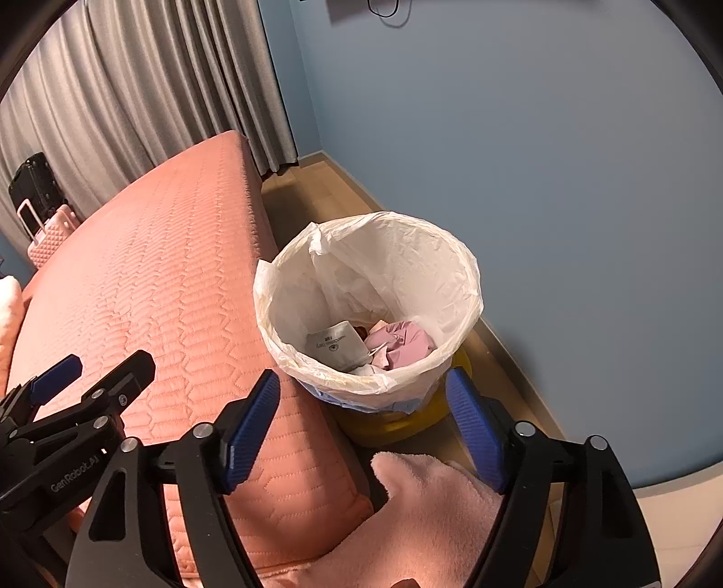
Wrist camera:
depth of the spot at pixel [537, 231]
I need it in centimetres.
about 46.9 centimetres
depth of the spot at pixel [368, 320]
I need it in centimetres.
about 51.4 centimetres
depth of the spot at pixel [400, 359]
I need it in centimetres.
about 41.7 centimetres
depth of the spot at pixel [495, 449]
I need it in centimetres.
about 7.0 centimetres
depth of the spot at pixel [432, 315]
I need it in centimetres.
about 44.2 centimetres
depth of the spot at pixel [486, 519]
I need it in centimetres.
about 16.0 centimetres
